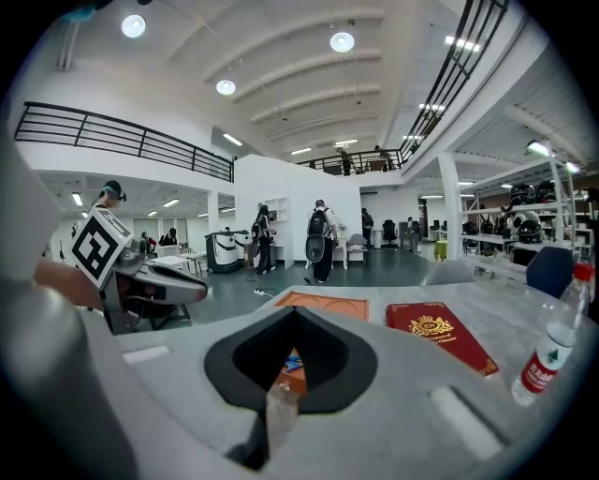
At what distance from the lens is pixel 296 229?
146.86 inches

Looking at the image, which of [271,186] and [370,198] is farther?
[370,198]

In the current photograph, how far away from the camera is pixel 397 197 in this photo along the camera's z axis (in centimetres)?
455.9

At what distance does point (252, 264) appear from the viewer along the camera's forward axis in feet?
12.171

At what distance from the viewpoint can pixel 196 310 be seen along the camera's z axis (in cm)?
159.7

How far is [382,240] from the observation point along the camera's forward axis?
16.353 ft

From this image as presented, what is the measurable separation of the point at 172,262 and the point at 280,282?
1.816 meters

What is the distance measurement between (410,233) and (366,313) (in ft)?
18.699

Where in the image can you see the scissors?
[292,360]

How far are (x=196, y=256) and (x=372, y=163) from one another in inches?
251.00

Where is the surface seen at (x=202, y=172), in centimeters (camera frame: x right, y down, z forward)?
(-281.3, -192.9, 351.8)

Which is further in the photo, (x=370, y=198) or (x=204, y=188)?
(x=370, y=198)

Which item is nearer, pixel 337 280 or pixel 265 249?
pixel 337 280

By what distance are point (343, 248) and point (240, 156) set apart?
17.183 feet

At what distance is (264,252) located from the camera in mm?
3234

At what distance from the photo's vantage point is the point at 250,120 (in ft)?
15.678

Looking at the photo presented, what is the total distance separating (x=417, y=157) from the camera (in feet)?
8.565

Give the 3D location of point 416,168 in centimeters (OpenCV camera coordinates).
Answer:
(319.3, -184.3, 289.8)
